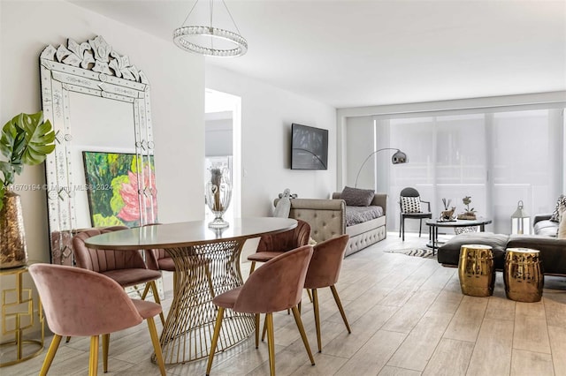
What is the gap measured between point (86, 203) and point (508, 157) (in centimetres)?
715

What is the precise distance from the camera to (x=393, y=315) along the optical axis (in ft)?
11.7

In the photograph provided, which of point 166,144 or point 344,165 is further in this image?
point 344,165

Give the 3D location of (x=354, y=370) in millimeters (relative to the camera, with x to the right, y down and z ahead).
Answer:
(407, 1044, 2525)

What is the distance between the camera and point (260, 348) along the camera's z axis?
9.48 feet

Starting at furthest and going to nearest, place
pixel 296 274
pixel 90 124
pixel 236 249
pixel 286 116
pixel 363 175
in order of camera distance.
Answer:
1. pixel 363 175
2. pixel 286 116
3. pixel 90 124
4. pixel 236 249
5. pixel 296 274

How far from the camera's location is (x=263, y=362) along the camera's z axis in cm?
266

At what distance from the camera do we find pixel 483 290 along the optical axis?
407 centimetres

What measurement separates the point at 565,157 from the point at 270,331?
722 cm

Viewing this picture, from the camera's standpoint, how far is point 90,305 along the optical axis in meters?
1.97

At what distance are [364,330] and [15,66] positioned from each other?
3126mm

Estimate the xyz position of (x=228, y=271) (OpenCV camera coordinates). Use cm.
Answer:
(-37, 57, 303)

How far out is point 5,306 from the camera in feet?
9.51

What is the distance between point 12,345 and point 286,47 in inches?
142

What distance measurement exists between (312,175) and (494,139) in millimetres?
3357

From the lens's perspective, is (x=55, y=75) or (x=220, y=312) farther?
(x=55, y=75)

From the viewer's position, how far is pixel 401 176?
346 inches

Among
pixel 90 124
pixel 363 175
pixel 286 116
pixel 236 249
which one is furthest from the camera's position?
pixel 363 175

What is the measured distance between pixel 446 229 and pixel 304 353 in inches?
246

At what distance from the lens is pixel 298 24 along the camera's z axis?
13.2 feet

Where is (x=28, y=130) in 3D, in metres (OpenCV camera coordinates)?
(-1.67, -0.38, 2.91)

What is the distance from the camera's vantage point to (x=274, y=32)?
13.8 feet

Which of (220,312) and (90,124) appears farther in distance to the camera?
(90,124)
